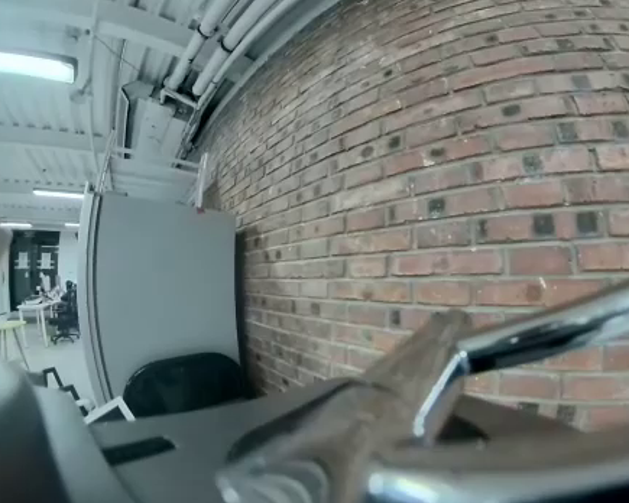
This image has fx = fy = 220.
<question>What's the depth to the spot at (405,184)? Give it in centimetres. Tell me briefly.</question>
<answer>Looks like 45 cm.</answer>
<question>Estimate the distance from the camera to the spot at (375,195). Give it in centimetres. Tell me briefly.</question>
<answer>The depth is 51 cm.</answer>
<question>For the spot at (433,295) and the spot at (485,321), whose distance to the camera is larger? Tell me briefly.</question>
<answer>The spot at (433,295) is the farther one.</answer>
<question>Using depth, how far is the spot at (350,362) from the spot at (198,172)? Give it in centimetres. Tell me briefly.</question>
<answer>Best guess: 142 cm.</answer>
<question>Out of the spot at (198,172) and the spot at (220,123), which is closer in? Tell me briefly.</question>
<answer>That would be the spot at (198,172).</answer>
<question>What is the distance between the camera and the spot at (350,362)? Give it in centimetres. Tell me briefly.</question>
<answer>It's 52 cm away.</answer>
